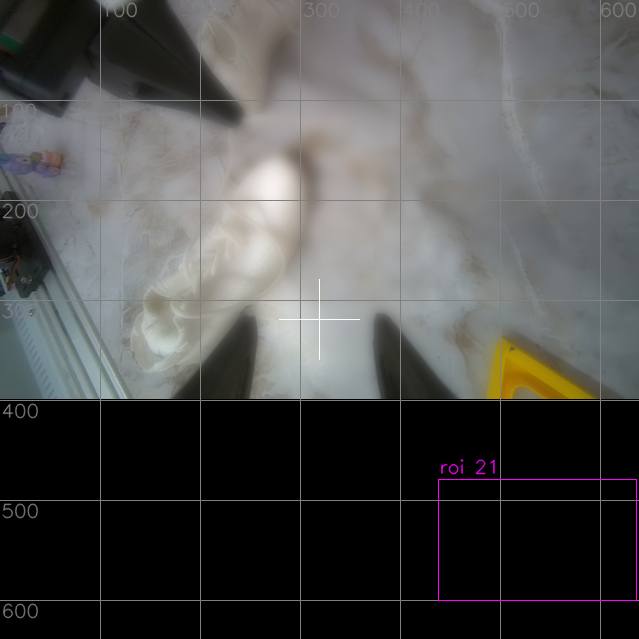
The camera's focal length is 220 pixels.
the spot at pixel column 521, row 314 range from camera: 0.187 meters.
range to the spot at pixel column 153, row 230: 0.315 meters.
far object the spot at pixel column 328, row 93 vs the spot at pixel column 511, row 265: The spot at pixel column 328, row 93.
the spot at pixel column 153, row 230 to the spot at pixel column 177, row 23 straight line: 0.281 meters.
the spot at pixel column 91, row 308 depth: 0.329 meters.
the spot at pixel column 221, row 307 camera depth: 0.217 meters.
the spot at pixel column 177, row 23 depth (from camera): 0.119 meters.
